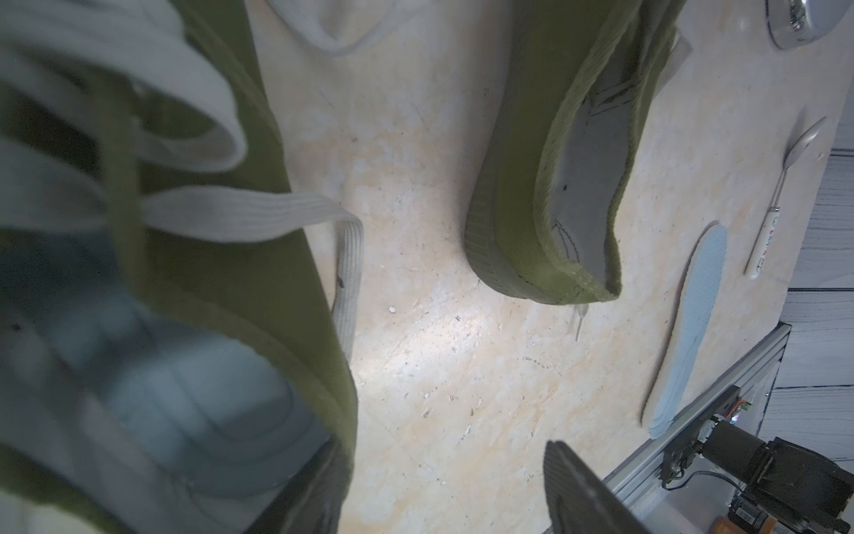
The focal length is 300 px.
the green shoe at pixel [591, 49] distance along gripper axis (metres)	0.06
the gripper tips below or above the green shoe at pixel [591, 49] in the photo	below
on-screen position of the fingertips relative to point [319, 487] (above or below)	above
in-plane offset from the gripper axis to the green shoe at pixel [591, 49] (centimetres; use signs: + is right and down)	[5, -11]
